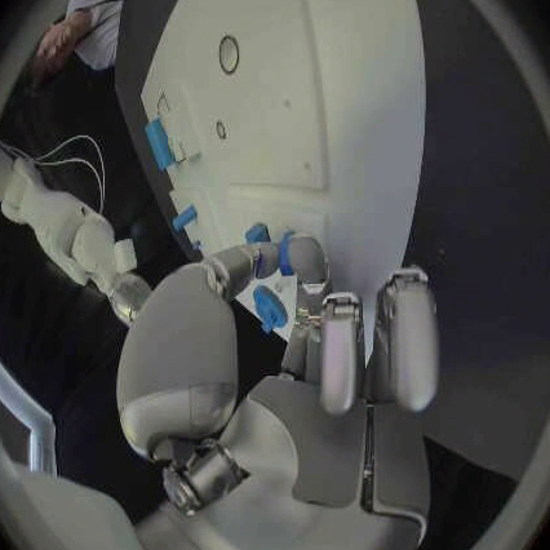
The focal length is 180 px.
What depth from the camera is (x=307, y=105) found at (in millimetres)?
74

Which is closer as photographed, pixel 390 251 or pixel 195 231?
pixel 390 251

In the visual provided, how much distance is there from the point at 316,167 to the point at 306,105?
0.093 ft

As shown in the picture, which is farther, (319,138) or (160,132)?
(160,132)

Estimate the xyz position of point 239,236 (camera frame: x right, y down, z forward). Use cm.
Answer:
(-4.3, -3.7, 20.5)

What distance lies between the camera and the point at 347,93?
0.064 meters

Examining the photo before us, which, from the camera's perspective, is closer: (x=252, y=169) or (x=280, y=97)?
(x=280, y=97)

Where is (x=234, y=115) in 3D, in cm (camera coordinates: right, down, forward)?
(-3.0, -9.4, 10.6)

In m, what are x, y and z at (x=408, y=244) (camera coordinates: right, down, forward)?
(0.077, -0.014, 0.083)

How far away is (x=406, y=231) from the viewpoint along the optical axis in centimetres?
8.0

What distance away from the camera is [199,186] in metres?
0.219

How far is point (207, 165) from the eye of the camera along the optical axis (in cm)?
17.9

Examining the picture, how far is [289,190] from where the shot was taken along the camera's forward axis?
120 mm

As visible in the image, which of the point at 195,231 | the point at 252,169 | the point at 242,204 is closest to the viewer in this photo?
the point at 252,169

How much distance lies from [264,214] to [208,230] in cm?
13.7

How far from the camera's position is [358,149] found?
0.250 feet

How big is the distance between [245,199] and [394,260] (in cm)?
13.1

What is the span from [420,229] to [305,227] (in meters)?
0.077

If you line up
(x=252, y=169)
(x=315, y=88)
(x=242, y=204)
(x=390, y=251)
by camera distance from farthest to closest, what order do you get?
(x=242, y=204)
(x=252, y=169)
(x=390, y=251)
(x=315, y=88)

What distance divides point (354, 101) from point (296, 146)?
39mm

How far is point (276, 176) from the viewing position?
0.370 ft

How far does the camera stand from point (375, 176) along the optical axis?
0.078m

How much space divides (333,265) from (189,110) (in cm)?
19.4
